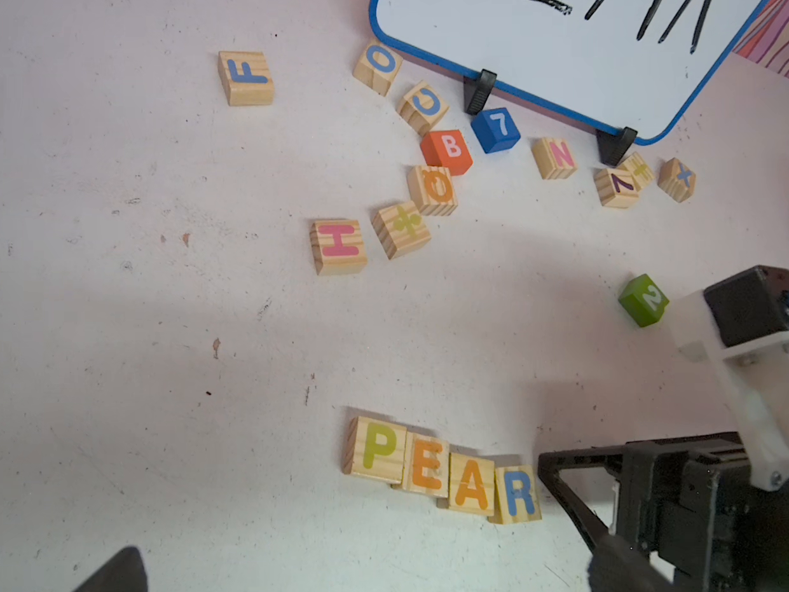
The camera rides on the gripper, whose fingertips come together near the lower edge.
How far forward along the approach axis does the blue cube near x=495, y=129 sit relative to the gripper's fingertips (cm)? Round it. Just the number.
31
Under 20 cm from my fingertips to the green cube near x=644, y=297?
no
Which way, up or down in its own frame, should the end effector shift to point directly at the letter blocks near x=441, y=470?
down
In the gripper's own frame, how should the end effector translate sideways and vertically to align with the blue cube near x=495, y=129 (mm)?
right 118 and up 68
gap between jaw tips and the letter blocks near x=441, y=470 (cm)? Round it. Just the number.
16
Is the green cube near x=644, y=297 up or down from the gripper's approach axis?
down
